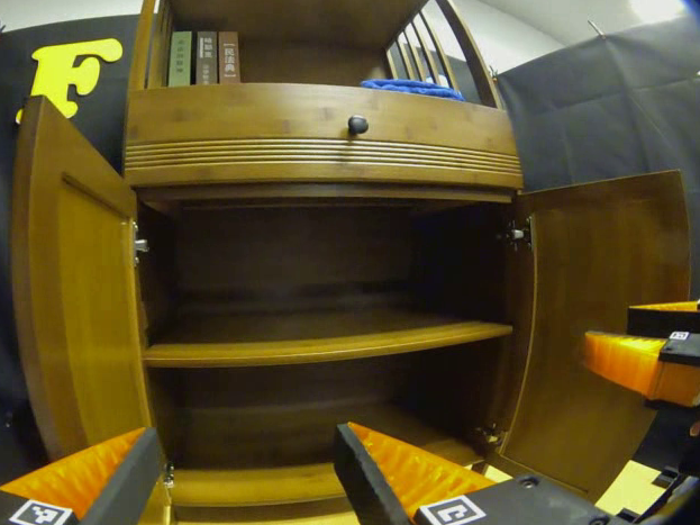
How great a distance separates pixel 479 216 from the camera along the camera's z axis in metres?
0.615

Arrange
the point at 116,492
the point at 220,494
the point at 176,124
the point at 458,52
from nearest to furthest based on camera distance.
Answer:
the point at 116,492 → the point at 176,124 → the point at 220,494 → the point at 458,52

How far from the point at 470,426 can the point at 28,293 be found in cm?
72.9

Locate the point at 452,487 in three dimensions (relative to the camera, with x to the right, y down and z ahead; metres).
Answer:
(0.039, 0.078, 0.090)

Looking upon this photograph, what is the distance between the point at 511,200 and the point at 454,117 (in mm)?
163

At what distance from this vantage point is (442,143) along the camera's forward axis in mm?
471

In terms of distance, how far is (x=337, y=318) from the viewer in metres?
0.656

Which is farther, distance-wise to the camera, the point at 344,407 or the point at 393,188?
the point at 344,407

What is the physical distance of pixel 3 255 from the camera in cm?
56.7

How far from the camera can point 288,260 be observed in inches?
30.84

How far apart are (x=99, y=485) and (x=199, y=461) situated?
0.595 metres

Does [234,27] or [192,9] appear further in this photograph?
[234,27]

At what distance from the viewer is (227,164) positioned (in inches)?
15.18

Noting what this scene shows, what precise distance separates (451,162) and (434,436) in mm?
582

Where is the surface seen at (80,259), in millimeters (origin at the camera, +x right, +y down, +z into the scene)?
(-158, -2, 170)

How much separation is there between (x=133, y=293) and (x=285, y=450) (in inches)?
19.11

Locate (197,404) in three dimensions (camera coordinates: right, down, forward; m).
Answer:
(-0.327, 0.372, 0.705)

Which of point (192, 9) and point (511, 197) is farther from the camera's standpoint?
point (192, 9)

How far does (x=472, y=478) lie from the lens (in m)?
0.094

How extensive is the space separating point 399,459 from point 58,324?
0.541ft

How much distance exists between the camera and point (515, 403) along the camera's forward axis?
501 mm

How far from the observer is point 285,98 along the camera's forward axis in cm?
41.3

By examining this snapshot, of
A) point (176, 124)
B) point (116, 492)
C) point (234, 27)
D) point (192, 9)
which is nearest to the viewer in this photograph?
point (116, 492)
